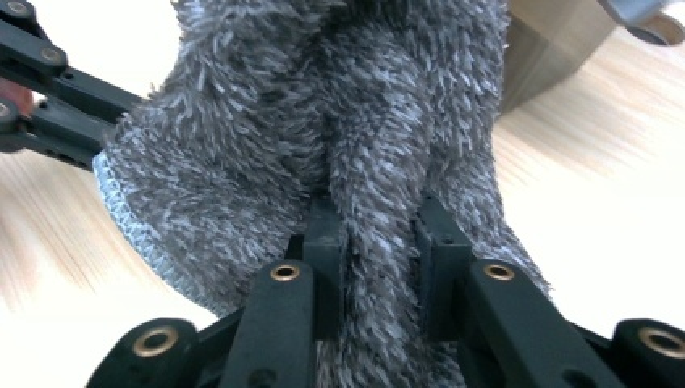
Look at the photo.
Query: I'm trying to figure out if point (x=189, y=88) or point (x=517, y=109) is closer to the camera. Which?
Result: It looks like point (x=189, y=88) is nearer.
Query: distance from camera to point (x=435, y=70)?
Result: Close to 8.5 centimeters.
Query: Could you figure out which of point (x=630, y=46) and point (x=235, y=288) is farther away?
Result: point (x=630, y=46)
Query: Find the distance between point (x=302, y=92) and the camera.
Result: Approximately 8.4 centimeters.
Query: i need the depth for point (x=207, y=293)
Result: Roughly 8.2 centimeters.
